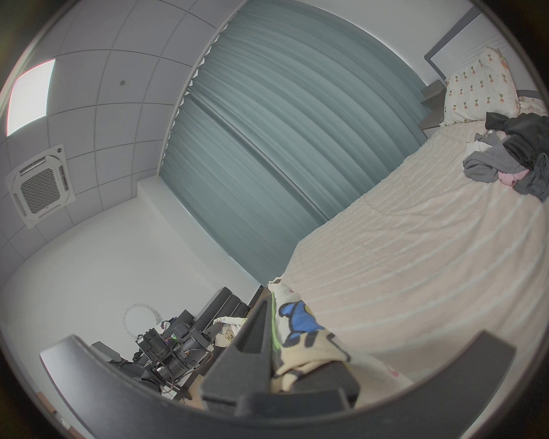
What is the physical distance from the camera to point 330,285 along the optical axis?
1.957 feet

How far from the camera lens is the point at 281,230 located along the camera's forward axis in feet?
5.945

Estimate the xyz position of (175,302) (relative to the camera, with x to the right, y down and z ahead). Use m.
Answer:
(-1.441, 1.210, 1.754)

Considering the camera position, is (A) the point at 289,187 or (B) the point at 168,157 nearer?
(A) the point at 289,187

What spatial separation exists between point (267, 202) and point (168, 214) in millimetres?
1719

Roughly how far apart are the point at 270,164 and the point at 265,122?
444mm

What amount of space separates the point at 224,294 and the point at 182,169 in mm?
2058

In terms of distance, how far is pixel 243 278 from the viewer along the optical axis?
2352 mm

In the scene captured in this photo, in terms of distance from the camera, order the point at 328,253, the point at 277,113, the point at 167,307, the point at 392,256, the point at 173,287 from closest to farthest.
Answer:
the point at 392,256, the point at 328,253, the point at 277,113, the point at 167,307, the point at 173,287

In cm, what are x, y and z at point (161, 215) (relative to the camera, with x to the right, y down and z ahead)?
(-182.3, -7.3, 203.9)

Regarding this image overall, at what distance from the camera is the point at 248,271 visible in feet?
7.864

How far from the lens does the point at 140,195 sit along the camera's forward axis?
2113mm

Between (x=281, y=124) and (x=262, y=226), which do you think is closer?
(x=281, y=124)

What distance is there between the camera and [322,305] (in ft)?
1.735

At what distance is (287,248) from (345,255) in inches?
49.24

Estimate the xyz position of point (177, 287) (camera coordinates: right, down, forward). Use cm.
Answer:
(-147.4, 102.8, 189.9)

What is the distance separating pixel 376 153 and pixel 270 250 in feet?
5.499

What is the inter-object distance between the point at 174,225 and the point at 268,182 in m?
1.686

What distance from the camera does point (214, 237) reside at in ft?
7.747

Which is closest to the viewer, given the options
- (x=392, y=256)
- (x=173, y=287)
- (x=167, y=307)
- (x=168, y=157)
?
(x=392, y=256)

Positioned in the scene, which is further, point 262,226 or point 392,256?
point 262,226

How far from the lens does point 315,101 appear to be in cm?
109.6

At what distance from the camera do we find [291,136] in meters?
1.319
